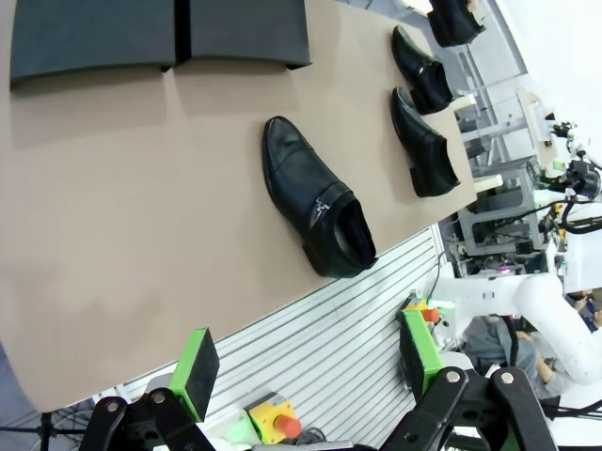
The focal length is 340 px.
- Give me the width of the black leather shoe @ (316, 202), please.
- 9.7 cm
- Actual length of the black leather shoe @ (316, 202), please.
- 26.8 cm
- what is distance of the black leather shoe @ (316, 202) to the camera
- 48.6 cm
